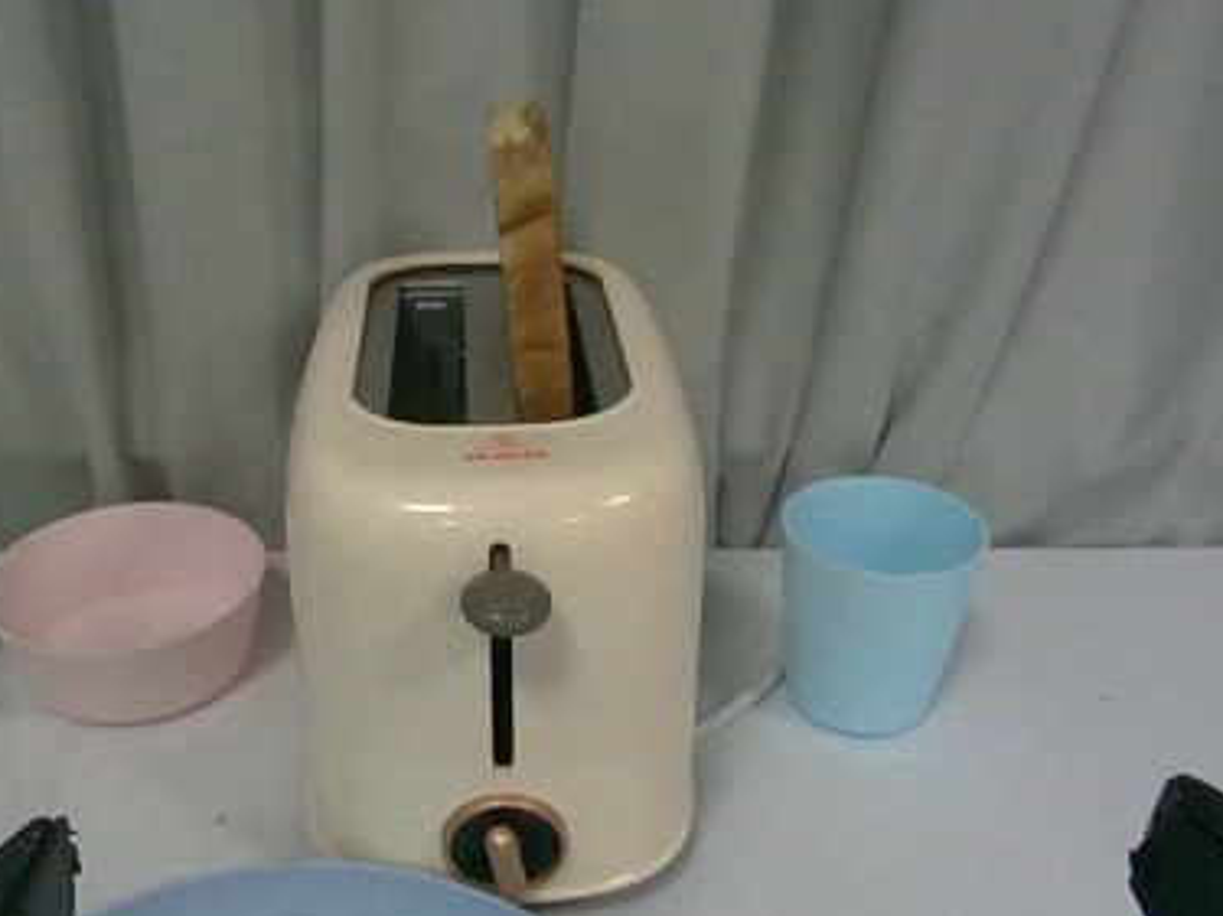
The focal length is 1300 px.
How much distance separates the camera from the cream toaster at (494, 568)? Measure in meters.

0.353

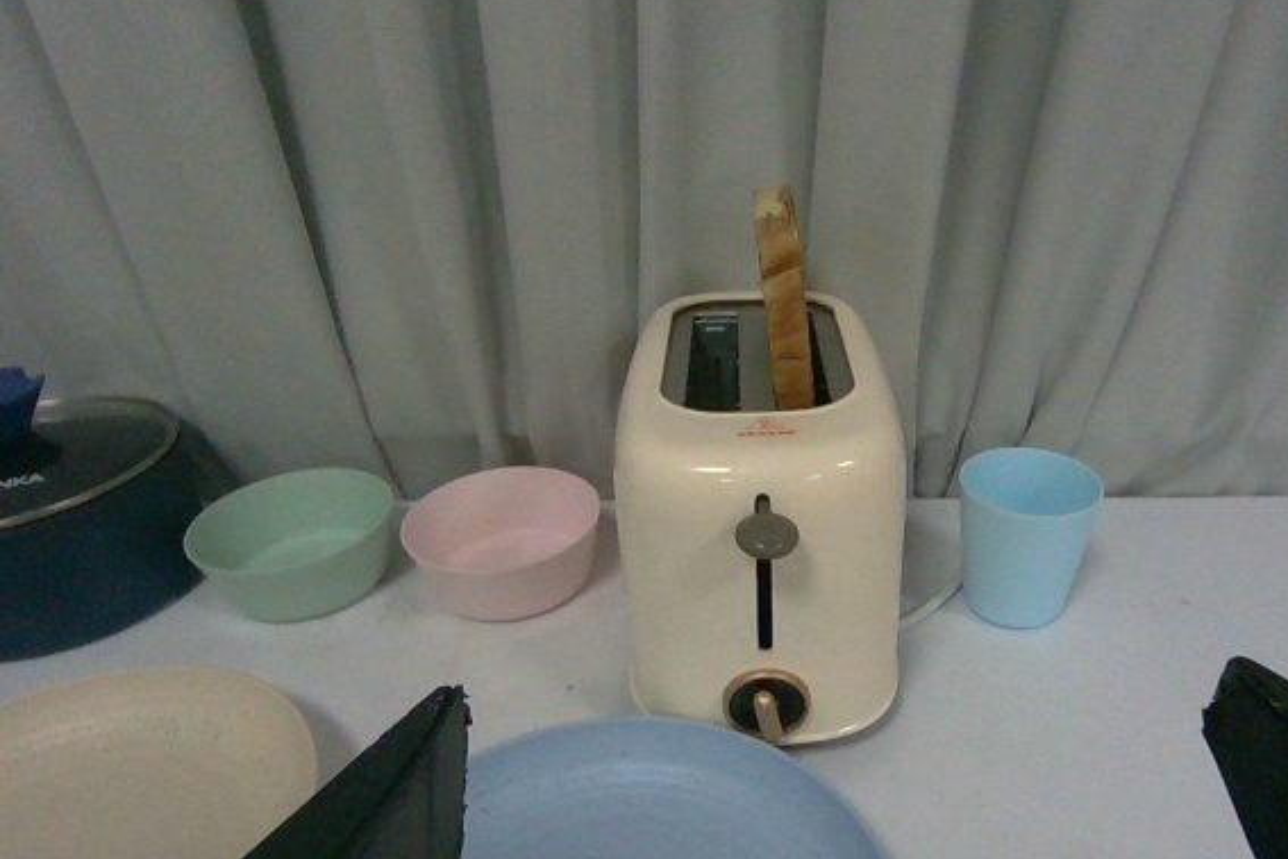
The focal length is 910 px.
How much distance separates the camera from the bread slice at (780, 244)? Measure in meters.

0.402

